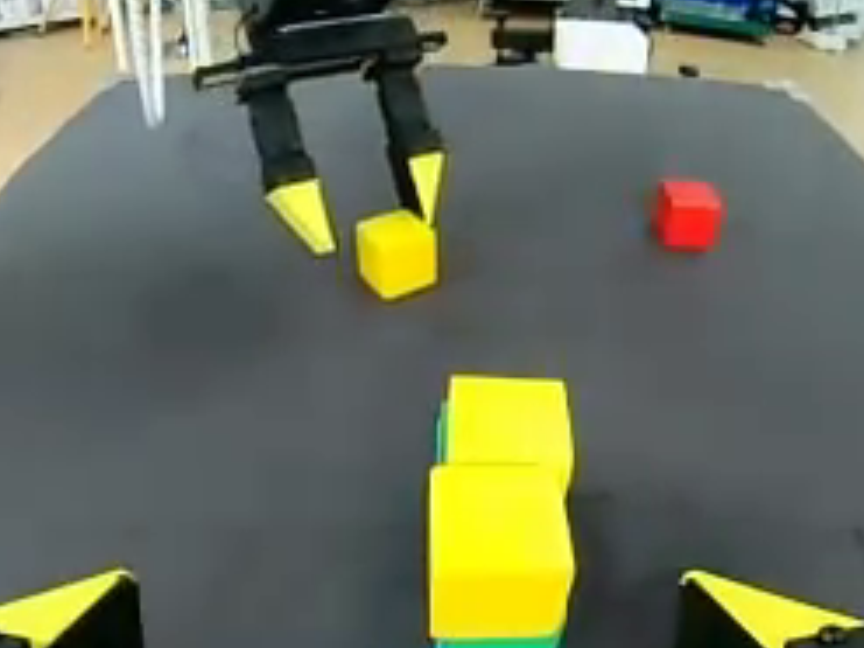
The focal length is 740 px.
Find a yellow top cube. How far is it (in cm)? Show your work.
Location: (501, 422)
Endpoints: (444, 429), (570, 436)
Apparent size = sqrt((570 - 444)**2 + (436 - 429)**2) = 126 px
Real size ~ 3.1 cm
Depth = focal length * real size / apparent size = 740 * 3.1 / 126 = 18.2 cm
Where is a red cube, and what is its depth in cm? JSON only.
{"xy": [687, 211], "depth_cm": 40.3}
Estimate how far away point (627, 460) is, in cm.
28.6
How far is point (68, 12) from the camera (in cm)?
387.1
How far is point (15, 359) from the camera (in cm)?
33.1
